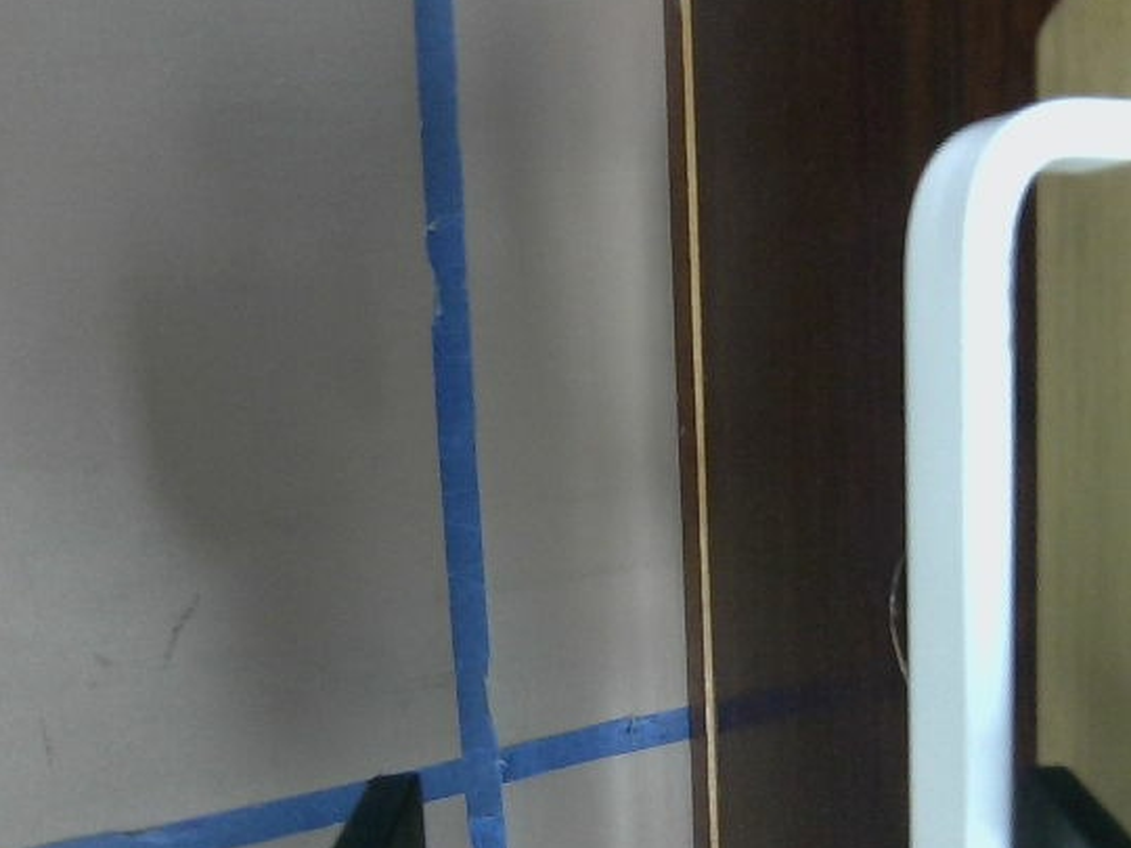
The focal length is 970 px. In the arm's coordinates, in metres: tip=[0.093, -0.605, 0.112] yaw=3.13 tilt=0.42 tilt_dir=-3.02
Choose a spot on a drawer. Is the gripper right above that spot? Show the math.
Drawer: pixel (799, 461)
Where the gripper would land: (515, 632)
Gap right in the picture ≈ 0.048 m
Gap up in the picture ≈ 0.050 m
Picture right, in the arm's axes = (cos(yaw), sin(yaw)) = (cos(3.13), sin(3.13)) = (-1.000, 0.012)
Picture up, in the arm's axes = (-sin(yaw), cos(yaw)) = (-0.012, -1.000)
Move = gap right × picture right + gap up × picture up = 0.048 × (-1.000, 0.012) + 0.050 × (-0.012, -1.000) = (-0.049, -0.049) m
Target = tip + move = (0.093, -0.605) + (-0.049, -0.049) = (0.044, -0.654) m
Distance to move = √((-0.049)² + (-0.049)²) = 0.069 m
Lined up (within 0.02 m)? 0.069 ≥ 0.02, so no
